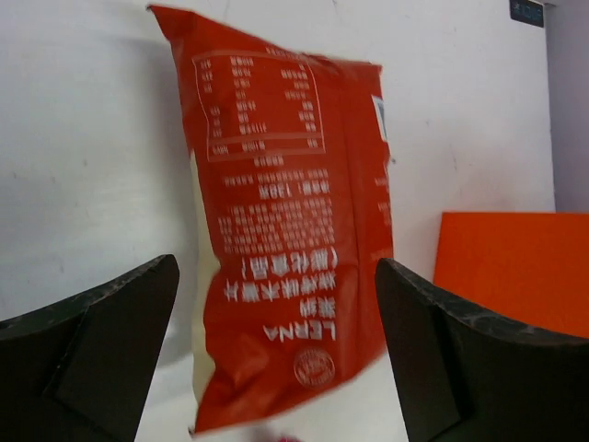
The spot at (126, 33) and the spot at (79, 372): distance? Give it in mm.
231 mm
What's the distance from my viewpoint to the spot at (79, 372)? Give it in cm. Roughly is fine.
Maybe 8 cm.
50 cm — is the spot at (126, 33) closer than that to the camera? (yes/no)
Yes.
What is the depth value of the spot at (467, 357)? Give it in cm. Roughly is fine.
Maybe 7 cm.
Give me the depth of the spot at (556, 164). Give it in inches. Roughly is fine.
Maybe 25 in.
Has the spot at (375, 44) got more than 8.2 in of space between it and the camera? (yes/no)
Yes.
